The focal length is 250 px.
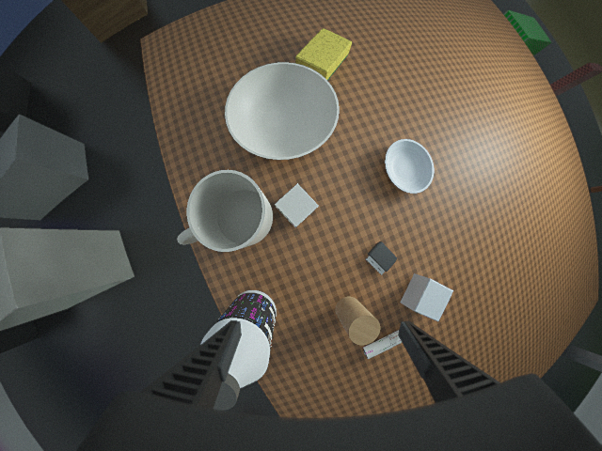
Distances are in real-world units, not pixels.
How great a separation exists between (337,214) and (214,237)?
173mm

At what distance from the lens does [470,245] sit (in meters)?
0.367

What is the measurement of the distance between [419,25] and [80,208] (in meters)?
1.871

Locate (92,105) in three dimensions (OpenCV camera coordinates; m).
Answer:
(-1.463, -0.842, 1.171)

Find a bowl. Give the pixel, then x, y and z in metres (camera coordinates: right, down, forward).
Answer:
(281, 111), at (-0.030, -0.175, 0.354)

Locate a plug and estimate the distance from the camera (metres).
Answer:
[381,257], 0.347 metres

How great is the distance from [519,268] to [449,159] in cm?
28.4

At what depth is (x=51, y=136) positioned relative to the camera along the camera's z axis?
0.834m

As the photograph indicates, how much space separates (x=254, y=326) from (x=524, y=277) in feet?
1.780

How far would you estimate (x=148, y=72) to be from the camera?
350 millimetres

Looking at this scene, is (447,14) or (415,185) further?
(447,14)

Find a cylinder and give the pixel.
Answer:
(357, 320)

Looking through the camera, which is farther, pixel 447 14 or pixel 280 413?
pixel 447 14

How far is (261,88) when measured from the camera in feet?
1.118

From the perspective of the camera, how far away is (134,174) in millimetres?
1178

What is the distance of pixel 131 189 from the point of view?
117.4 centimetres

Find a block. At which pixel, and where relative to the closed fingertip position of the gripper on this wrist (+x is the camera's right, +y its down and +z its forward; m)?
[426, 297], offset (0.167, 0.056, 0.211)

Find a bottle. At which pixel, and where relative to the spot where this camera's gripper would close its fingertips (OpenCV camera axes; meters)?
[250,344], offset (-0.052, 0.058, 0.097)

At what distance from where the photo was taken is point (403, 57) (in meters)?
0.373

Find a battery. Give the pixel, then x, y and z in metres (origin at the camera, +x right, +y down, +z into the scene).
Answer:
[382, 345], at (0.124, 0.182, 0.335)

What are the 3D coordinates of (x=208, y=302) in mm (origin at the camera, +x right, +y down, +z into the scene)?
(-475, 393, 1178)

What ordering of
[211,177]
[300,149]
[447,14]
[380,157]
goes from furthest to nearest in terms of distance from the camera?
1. [447,14]
2. [380,157]
3. [300,149]
4. [211,177]

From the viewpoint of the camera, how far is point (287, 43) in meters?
0.363
